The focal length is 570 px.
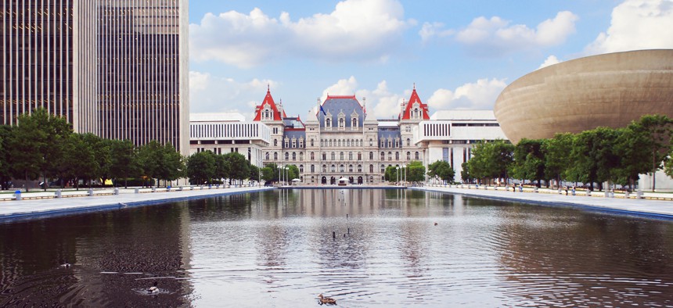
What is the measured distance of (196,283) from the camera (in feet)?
38.7

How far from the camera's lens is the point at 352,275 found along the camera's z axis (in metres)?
12.5

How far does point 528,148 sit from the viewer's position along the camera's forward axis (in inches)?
3076

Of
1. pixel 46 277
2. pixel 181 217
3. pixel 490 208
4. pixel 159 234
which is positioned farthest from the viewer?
pixel 490 208

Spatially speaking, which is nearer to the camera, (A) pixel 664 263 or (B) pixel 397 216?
(A) pixel 664 263

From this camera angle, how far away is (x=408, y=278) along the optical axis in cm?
1221

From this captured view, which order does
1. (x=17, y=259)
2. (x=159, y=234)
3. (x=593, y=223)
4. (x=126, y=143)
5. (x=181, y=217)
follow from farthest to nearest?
(x=126, y=143) → (x=181, y=217) → (x=593, y=223) → (x=159, y=234) → (x=17, y=259)

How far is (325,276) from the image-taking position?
40.8 ft

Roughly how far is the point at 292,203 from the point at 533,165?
3967cm

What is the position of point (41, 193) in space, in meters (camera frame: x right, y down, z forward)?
(-27.34, 3.67, 53.06)

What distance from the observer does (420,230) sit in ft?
73.3

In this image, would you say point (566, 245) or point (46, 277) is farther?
point (566, 245)

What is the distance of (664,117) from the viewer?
54.4 meters

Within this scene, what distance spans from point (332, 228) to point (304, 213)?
10.3 meters

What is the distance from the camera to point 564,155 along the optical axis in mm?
66938

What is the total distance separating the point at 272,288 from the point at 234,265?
119 inches

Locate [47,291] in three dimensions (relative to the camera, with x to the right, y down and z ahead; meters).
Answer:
(-5.59, 2.65, 11.05)

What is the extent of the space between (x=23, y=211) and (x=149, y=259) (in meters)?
19.6

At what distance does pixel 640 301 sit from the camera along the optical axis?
1005cm

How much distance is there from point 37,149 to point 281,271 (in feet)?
166

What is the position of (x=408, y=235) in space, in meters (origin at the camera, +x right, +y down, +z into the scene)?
(2.57, 2.91, 20.33)

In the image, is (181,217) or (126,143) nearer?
(181,217)

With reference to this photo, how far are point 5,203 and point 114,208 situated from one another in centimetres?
821
